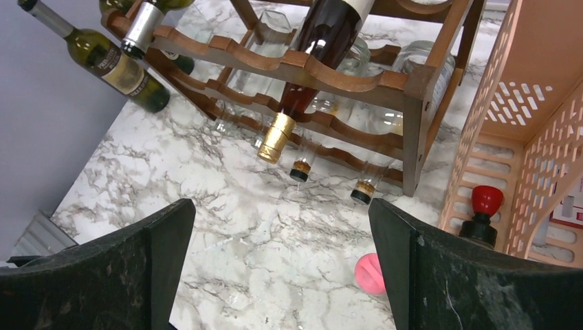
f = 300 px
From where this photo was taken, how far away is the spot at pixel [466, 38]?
About 0.396 metres.

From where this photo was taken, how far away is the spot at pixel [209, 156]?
About 0.600 metres.

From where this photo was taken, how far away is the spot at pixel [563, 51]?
About 0.265 metres.

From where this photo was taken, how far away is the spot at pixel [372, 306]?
About 0.410 metres.

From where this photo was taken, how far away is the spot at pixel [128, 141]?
About 0.694 metres.

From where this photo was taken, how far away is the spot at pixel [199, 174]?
About 0.592 metres.

